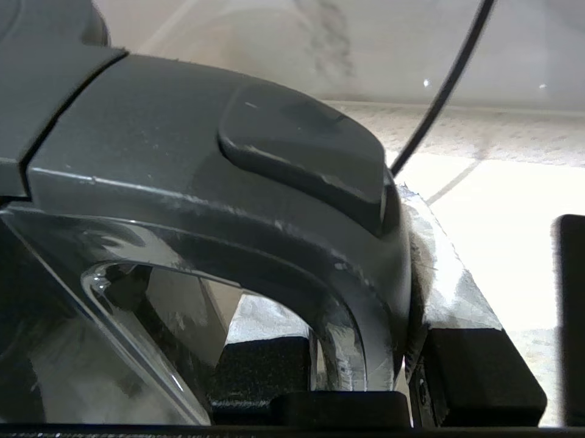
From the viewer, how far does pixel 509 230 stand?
32.0 cm

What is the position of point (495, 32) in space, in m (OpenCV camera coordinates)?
(0.167, -0.154, 0.317)

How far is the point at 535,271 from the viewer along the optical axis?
0.295 metres

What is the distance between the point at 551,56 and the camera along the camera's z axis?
307 mm

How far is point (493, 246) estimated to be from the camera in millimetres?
314

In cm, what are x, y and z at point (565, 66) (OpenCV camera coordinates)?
(22.1, -12.4, 30.6)

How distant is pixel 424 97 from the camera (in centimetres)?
40.0

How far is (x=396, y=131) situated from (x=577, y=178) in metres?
0.167

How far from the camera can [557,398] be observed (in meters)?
0.239

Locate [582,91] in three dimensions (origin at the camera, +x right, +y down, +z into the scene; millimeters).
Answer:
(241, -106, 314)

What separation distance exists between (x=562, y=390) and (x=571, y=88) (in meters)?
0.240

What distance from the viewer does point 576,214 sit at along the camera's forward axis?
0.309 meters

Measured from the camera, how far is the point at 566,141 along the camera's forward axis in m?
0.335

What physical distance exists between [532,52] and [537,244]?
0.157 meters

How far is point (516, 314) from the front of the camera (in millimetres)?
279

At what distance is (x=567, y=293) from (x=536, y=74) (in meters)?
0.183

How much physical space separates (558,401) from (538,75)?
10.07 inches

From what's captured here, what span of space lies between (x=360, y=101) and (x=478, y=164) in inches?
5.66
